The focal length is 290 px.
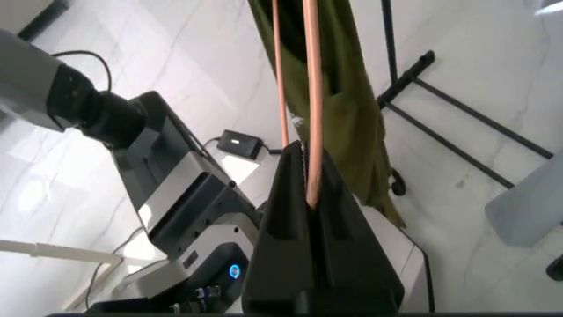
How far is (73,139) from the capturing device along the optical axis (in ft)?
6.358

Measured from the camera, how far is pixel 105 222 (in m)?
1.491

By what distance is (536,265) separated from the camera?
74.6cm

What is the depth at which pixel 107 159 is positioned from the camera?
1680 millimetres

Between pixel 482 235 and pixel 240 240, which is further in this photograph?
pixel 482 235

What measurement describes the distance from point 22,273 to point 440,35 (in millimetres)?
2472

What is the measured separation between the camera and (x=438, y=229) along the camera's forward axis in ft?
2.872

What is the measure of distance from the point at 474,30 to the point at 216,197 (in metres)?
1.208

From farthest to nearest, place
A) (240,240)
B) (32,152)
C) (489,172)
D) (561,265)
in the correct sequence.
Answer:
(32,152)
(489,172)
(561,265)
(240,240)

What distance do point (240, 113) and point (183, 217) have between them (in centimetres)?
100.1

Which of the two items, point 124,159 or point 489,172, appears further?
point 489,172

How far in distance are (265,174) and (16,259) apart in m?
1.698

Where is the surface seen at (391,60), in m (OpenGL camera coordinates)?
(0.374, 0.329, -0.953)

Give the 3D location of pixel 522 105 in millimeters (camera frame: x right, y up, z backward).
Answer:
(791, 172, -916)

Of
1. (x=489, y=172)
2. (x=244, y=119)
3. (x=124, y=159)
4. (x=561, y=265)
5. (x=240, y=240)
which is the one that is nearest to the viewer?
(x=240, y=240)

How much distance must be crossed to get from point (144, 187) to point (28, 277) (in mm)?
1732

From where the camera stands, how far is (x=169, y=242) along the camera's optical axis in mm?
431

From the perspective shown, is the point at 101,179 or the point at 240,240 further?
the point at 101,179

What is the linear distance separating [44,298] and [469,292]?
74.53 inches

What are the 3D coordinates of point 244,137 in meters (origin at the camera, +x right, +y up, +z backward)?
(-0.159, 0.090, -1.263)

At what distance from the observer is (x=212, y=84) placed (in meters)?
1.543

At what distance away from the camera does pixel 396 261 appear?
26.06 inches

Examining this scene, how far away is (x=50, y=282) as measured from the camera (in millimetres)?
1461
